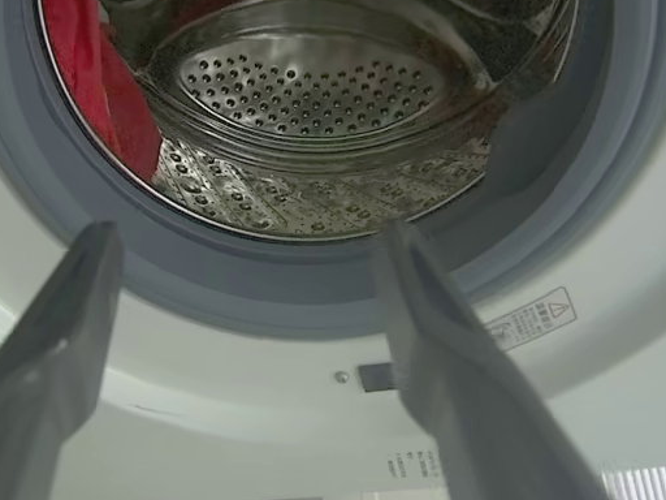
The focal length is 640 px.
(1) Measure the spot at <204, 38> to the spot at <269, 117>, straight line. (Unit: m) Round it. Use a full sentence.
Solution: The real-world distance between the spot at <204, 38> and the spot at <269, 117> is approximately 0.12 m.
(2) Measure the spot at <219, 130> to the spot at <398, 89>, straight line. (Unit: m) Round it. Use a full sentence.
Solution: The real-world distance between the spot at <219, 130> and the spot at <398, 89> is approximately 0.21 m.
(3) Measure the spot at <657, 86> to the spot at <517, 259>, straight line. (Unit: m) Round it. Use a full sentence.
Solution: The real-world distance between the spot at <657, 86> and the spot at <517, 259> is approximately 0.11 m.
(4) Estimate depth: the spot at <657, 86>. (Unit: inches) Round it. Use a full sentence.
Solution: From the lens, the spot at <657, 86> is about 12 in away.
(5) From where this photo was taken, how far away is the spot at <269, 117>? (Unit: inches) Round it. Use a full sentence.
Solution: The range from the camera to the spot at <269, 117> is 30 in.
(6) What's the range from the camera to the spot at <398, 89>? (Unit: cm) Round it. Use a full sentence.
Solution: The z-distance from the camera to the spot at <398, 89> is 73 cm.
